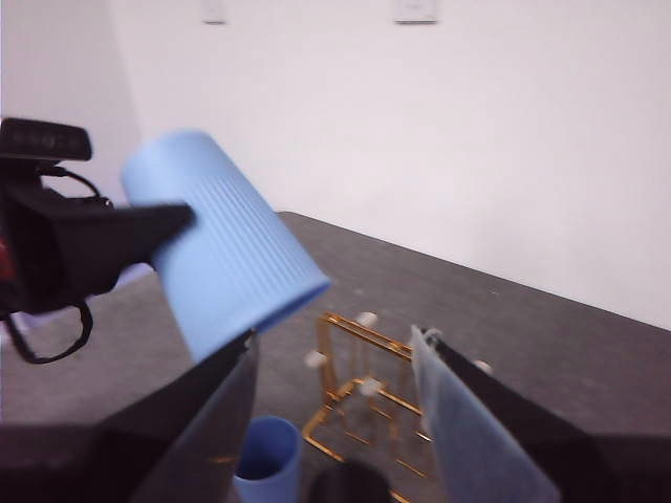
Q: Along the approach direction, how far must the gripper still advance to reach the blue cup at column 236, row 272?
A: About 5.6 inches.
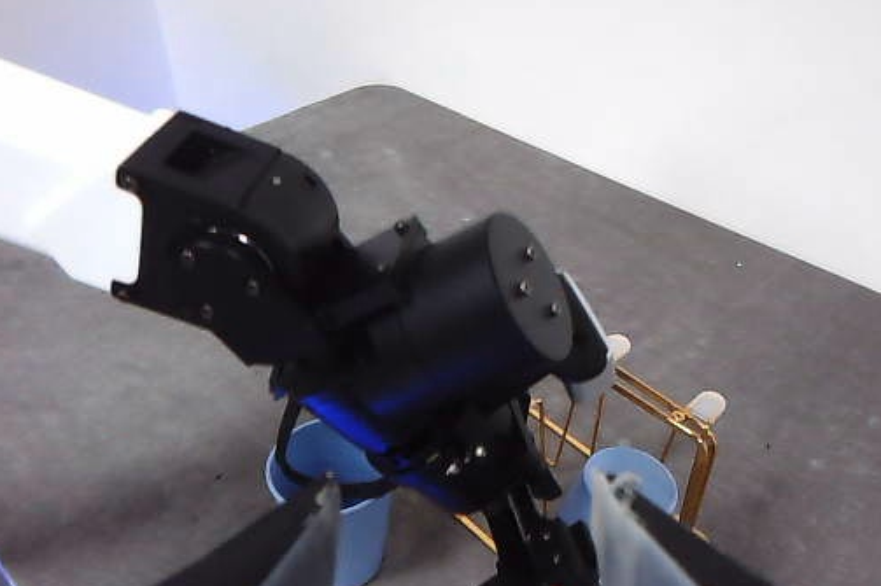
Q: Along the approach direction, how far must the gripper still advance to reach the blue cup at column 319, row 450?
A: About 14.4 inches.
